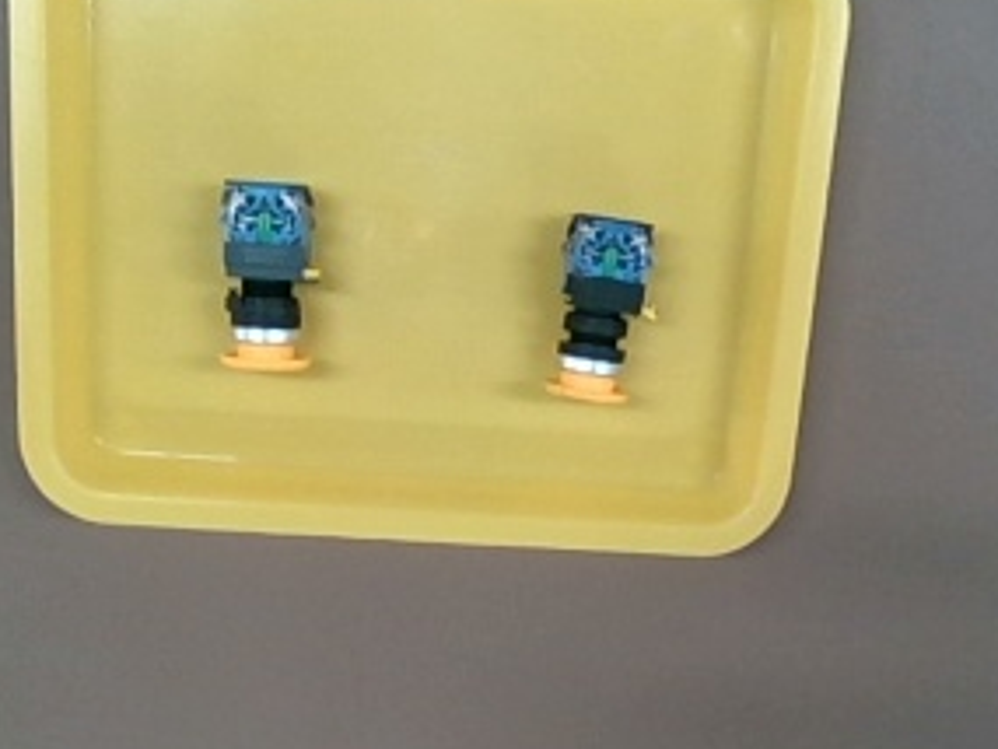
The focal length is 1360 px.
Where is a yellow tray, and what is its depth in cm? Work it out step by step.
Pixel: (474, 68)
Edge pixels: (15, 188), (819, 232)
Apparent size = sqrt((819 - 15)^2 + (232 - 188)^2) = 805 px
True size ≈ 33.2 cm
Distance = focal length * true size / apparent size = 1360 * 33.2 / 805 = 56.1 cm
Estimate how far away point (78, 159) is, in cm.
56.5
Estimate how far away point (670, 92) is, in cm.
57.7
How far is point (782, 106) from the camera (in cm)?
57.1
